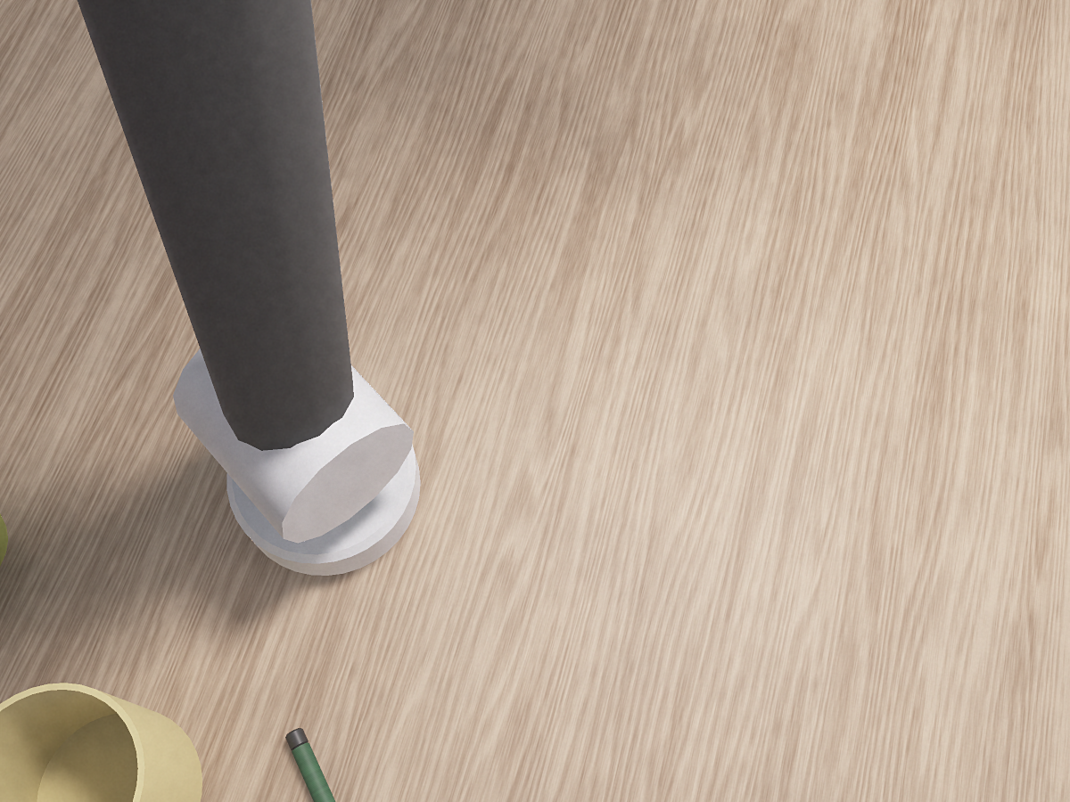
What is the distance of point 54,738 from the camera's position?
55.1 centimetres

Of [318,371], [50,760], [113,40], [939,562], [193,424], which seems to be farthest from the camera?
[939,562]

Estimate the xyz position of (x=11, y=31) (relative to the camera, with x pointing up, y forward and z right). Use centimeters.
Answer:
(26.6, 75.9, -37.7)

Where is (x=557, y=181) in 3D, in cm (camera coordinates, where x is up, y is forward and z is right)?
(14.8, 71.1, 1.5)

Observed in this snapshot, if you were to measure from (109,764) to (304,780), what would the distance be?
10.5 centimetres

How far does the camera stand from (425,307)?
67.2 cm

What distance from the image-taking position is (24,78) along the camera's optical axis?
74.2 centimetres

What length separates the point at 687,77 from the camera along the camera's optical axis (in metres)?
0.746

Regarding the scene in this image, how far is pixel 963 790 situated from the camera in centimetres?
55.9

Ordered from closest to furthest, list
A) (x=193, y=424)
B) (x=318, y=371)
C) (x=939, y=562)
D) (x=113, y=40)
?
(x=113, y=40) < (x=318, y=371) < (x=193, y=424) < (x=939, y=562)

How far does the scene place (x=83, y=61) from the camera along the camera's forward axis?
74.8cm

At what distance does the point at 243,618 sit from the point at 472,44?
1.409ft

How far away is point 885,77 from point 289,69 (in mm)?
567

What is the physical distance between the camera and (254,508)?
0.583m

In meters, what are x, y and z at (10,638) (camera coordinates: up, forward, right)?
(-0.133, 0.588, -0.293)

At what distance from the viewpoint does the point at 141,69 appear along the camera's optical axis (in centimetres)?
28.0

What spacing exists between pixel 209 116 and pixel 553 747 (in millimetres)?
394

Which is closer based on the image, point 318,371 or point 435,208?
point 318,371

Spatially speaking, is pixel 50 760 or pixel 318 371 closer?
pixel 318 371

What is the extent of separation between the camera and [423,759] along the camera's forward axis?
0.564 m

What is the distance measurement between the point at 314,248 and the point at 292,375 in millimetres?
75

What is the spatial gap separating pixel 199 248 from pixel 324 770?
326 mm
